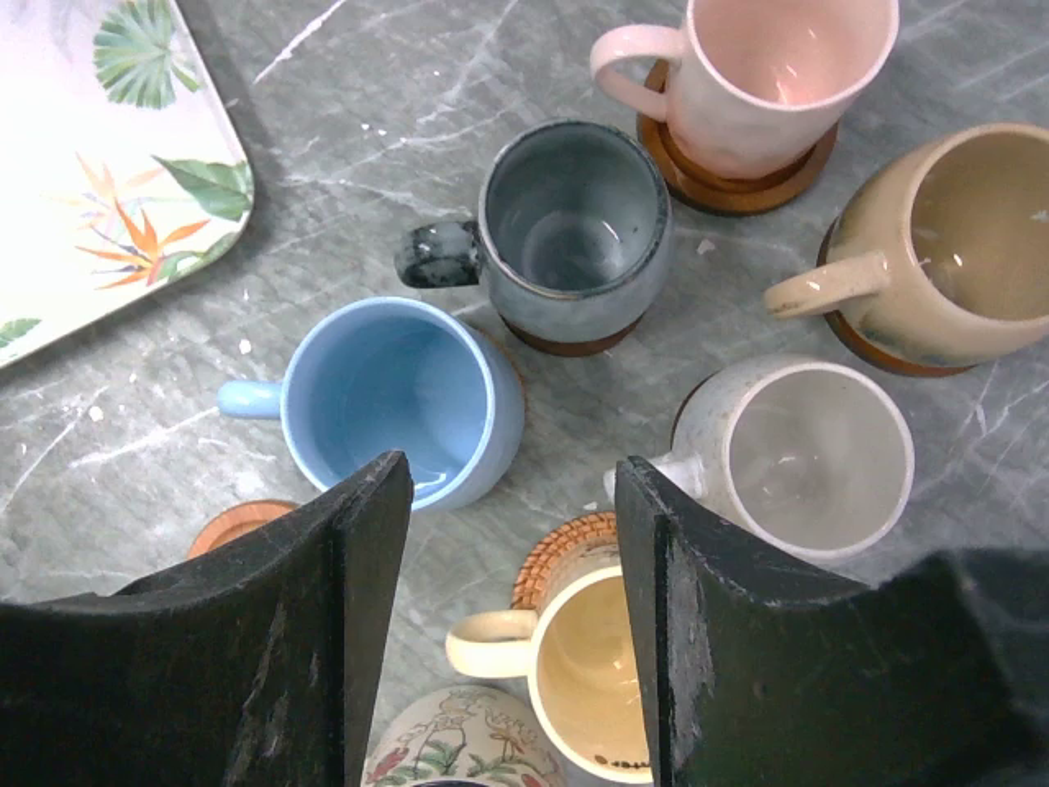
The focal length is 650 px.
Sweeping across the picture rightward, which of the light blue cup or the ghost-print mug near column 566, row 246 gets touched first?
The light blue cup
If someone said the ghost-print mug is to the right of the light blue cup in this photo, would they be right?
Yes
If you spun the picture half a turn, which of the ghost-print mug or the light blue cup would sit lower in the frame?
The ghost-print mug
